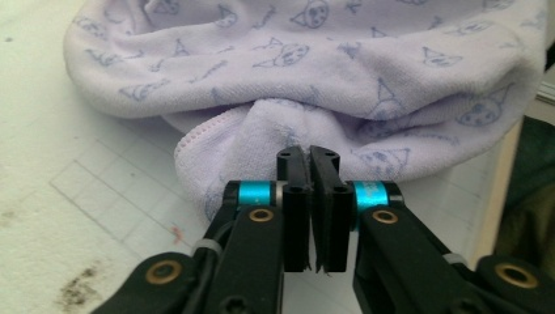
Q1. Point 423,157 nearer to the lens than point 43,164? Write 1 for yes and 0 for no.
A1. 1

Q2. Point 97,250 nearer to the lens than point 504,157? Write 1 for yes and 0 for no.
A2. 1

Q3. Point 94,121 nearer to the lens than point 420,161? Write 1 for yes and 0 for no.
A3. 0

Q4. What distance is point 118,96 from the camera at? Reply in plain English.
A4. The distance from the camera to point 118,96 is 16.5 centimeters.

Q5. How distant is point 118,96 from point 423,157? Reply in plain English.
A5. Measured in 3D, the distance from point 423,157 to point 118,96 is 16.6 centimeters.

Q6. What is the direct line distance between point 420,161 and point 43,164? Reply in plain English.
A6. The direct distance between point 420,161 and point 43,164 works out to 23.3 centimeters.

